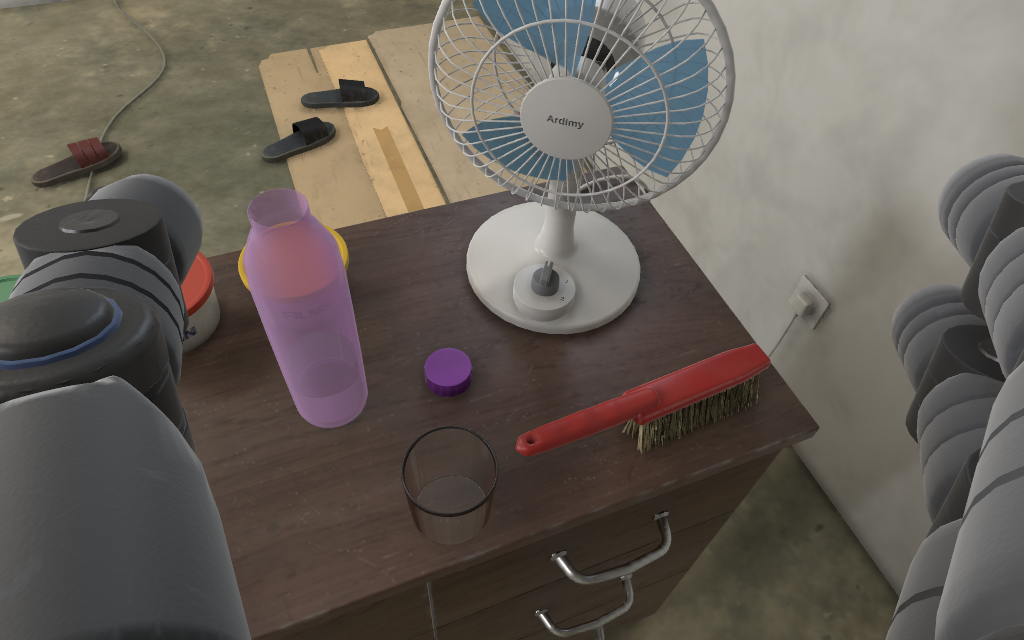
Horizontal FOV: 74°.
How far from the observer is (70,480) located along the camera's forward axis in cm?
6.8

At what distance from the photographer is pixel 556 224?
0.752 m

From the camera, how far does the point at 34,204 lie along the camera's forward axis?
1.939m

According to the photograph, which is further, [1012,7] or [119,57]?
[119,57]

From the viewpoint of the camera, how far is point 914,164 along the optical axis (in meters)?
1.089

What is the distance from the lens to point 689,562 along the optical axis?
1.032m

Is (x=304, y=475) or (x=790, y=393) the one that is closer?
(x=304, y=475)

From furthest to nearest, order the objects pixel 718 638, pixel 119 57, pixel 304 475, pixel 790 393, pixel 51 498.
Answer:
pixel 119 57 > pixel 718 638 > pixel 790 393 > pixel 304 475 > pixel 51 498

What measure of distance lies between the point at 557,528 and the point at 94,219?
22.08 inches

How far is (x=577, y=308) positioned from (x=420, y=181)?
1.423 metres

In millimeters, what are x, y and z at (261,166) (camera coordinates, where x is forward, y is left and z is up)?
(2094, 772, 473)

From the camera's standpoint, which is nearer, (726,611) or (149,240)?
(149,240)

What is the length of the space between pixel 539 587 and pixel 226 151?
1820 millimetres

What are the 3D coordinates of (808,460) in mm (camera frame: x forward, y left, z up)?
(1540, -672, -319)

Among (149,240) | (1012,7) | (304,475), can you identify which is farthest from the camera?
(1012,7)

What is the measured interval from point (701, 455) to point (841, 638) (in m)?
0.924

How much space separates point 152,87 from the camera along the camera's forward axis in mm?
2317

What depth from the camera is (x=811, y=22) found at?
3.963ft

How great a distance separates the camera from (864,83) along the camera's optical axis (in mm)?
1137

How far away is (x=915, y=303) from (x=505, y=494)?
52.8cm

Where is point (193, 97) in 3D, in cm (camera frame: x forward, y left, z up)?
(229.4, 107.6, 75.2)

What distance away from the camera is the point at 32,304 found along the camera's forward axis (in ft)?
0.296

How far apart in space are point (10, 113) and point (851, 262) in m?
2.494
